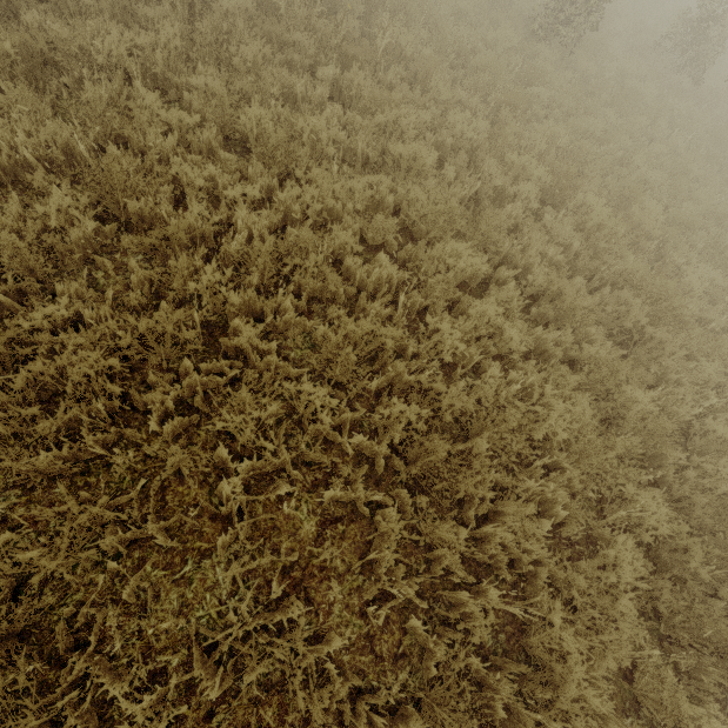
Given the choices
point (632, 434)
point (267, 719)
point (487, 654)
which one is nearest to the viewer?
point (267, 719)

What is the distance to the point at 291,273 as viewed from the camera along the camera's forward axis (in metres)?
4.30

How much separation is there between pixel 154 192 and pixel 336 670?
15.2 feet

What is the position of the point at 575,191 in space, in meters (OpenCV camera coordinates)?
(3.61, -2.95, 6.35)

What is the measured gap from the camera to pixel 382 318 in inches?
168

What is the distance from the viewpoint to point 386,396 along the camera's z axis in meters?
3.93

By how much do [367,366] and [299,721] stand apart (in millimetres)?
2793

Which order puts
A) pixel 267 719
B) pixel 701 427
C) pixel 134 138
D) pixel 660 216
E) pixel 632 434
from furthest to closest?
pixel 660 216 → pixel 701 427 → pixel 632 434 → pixel 134 138 → pixel 267 719

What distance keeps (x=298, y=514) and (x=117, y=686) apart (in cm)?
144

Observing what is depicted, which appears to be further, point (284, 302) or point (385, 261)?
point (385, 261)

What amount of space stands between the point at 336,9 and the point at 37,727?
32.1 feet

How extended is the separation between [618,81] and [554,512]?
12.8 metres

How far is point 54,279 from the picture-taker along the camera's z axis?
3486 mm

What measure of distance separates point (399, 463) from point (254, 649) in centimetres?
169

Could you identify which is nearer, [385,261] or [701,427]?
[385,261]

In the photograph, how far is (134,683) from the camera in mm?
2350

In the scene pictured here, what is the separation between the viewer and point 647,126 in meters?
9.30

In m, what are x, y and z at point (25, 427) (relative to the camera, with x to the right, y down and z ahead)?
(-2.46, 0.46, 2.76)

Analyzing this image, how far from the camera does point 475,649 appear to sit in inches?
122

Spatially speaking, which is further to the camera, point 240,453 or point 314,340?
point 314,340

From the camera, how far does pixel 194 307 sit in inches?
148

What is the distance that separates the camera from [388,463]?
3580mm

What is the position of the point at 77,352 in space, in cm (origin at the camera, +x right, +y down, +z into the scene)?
(-217, -9, 287)
